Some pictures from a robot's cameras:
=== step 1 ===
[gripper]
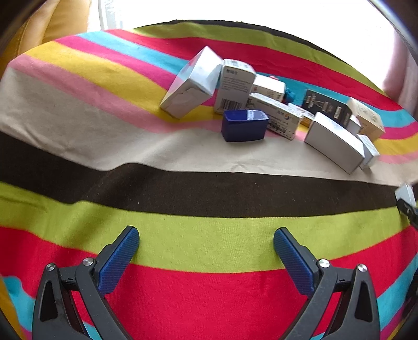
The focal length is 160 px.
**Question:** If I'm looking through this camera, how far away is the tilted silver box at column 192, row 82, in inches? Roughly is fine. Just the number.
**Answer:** 6

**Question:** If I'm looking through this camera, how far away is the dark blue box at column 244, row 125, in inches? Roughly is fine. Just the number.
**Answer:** 6

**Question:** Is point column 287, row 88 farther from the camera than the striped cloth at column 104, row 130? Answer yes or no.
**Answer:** yes

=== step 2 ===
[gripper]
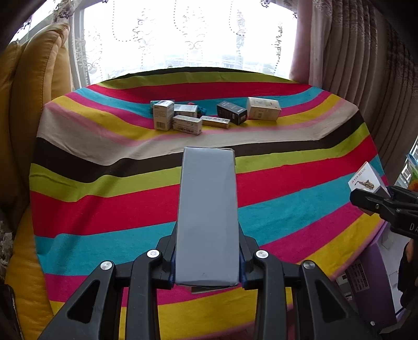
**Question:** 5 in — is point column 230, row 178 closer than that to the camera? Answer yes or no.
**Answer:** yes

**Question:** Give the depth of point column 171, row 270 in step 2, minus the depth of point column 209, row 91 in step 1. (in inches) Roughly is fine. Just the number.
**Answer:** -3

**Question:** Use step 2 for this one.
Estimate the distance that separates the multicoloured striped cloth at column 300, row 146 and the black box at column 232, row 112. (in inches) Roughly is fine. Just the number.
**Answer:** 8

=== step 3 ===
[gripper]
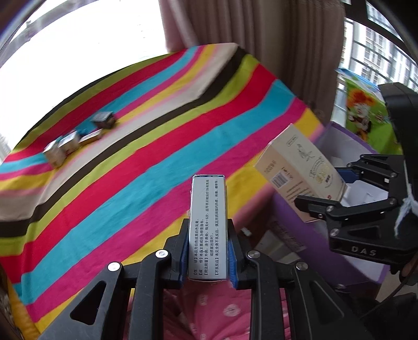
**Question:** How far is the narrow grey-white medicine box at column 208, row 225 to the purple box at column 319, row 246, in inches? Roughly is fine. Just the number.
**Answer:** 7

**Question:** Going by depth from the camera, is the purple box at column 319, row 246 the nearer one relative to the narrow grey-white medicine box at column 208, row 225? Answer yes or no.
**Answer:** no

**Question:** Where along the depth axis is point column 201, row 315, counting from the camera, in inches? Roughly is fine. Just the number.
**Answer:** 6

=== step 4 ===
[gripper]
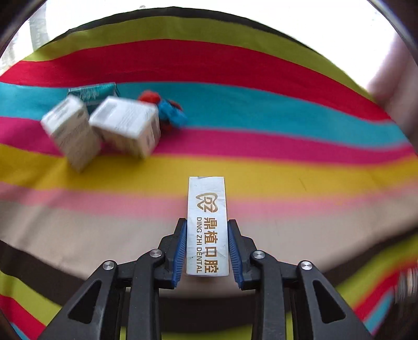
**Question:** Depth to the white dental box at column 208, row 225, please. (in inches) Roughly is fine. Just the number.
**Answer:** 4

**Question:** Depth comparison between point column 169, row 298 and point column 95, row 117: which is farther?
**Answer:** point column 95, row 117

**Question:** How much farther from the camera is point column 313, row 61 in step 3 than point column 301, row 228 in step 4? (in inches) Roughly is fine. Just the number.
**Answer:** 15

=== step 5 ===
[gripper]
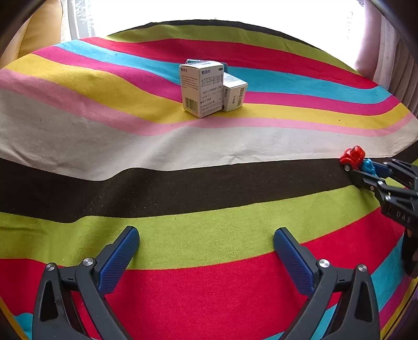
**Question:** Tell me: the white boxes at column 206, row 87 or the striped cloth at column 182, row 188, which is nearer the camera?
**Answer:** striped cloth

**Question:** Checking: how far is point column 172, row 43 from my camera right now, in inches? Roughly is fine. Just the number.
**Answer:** 9

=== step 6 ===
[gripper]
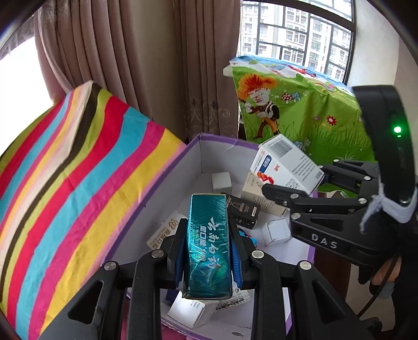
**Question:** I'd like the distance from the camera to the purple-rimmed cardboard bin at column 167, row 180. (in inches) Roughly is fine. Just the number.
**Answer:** 11

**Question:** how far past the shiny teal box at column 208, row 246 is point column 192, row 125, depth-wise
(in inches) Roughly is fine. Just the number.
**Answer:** 36

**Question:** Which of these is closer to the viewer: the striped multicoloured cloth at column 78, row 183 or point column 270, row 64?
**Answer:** striped multicoloured cloth at column 78, row 183

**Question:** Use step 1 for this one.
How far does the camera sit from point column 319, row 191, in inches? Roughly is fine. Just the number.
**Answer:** 5

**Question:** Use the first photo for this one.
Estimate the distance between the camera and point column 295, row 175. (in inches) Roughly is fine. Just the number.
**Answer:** 6

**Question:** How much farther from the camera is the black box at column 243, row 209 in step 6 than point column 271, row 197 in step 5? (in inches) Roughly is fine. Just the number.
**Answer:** 7

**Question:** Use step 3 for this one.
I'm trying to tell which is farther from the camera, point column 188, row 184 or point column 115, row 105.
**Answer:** point column 115, row 105

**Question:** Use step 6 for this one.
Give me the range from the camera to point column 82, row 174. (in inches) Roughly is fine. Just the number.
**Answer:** 11

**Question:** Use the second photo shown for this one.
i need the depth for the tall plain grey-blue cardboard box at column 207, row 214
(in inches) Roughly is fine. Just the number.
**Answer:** 3

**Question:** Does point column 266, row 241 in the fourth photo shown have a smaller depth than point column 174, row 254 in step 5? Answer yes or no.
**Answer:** no

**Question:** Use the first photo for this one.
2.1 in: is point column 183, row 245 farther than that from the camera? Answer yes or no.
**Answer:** yes

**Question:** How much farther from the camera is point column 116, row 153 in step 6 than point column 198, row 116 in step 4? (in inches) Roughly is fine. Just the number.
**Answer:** 4

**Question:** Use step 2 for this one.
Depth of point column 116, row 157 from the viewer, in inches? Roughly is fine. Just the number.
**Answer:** 11

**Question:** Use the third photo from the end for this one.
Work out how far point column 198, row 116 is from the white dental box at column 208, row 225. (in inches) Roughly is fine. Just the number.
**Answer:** 5

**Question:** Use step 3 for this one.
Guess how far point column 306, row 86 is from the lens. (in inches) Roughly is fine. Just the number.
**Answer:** 26

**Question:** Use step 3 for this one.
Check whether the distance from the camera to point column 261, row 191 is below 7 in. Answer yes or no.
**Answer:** no

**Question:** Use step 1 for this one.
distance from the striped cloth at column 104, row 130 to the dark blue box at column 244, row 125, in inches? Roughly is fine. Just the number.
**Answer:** 6

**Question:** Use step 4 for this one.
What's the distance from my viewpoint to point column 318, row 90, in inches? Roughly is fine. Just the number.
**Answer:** 7

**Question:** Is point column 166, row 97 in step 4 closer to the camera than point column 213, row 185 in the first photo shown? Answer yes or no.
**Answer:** no

